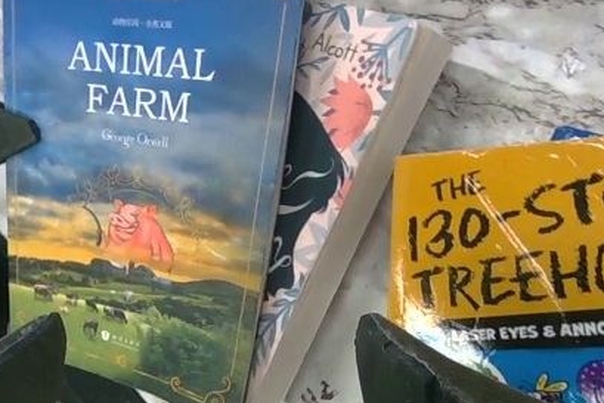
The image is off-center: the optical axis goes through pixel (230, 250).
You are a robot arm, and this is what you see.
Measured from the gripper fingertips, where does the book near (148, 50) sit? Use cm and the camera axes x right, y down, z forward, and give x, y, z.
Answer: (-3.1, -10.9, 11.1)
